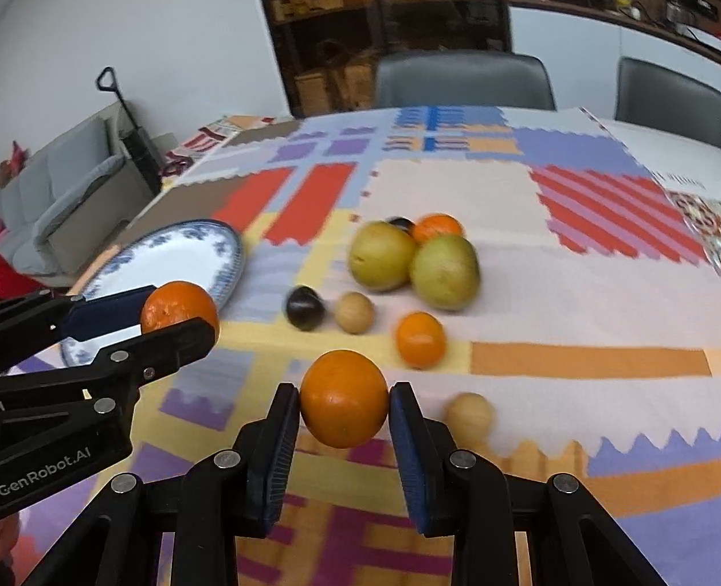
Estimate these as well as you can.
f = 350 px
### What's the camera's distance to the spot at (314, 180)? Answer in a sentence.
In camera coordinates, the spot at (314, 180) has a depth of 16.6 in.

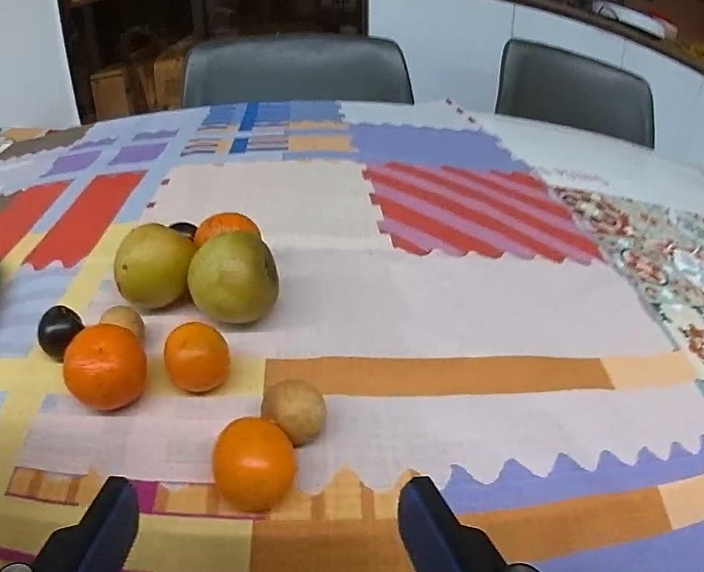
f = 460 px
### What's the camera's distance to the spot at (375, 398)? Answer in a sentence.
In camera coordinates, the spot at (375, 398) has a depth of 8.3 in.

